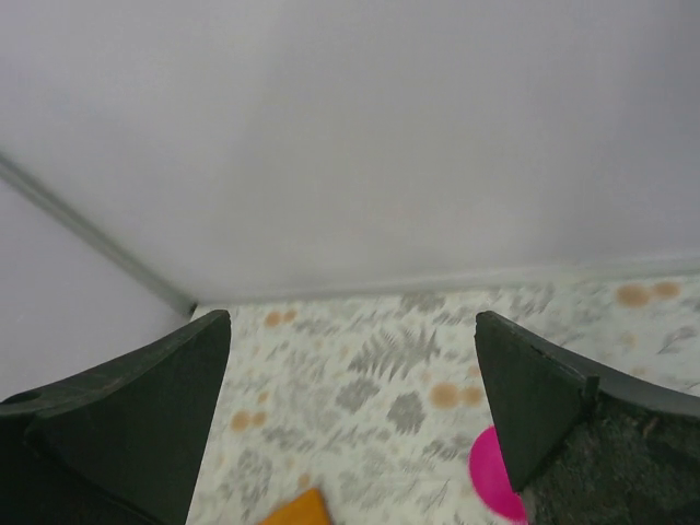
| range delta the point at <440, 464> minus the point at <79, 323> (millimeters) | -246 |
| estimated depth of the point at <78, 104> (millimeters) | 579 |
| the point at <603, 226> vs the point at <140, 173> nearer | point at <603, 226> |
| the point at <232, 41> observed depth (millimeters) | 463 |
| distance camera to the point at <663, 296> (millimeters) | 566 |
